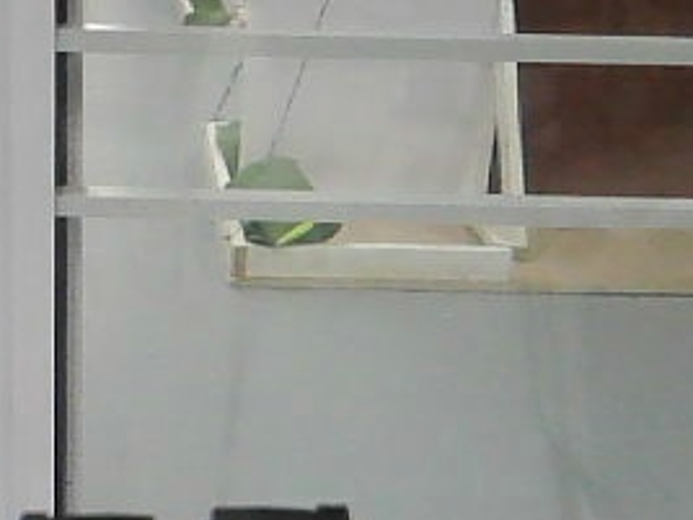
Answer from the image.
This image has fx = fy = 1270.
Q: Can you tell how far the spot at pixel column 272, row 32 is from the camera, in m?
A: The camera is 0.513 m from the spot at pixel column 272, row 32.
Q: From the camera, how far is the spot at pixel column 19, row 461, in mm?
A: I'd estimate 531 mm.
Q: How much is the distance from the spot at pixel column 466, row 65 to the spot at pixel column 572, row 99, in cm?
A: Around 4.5 cm.
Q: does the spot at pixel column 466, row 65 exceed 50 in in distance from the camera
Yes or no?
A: no
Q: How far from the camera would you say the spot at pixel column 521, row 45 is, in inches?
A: Depth: 20.2 in.
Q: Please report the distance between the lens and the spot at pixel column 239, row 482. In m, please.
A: Roughly 0.616 m from the viewpoint.
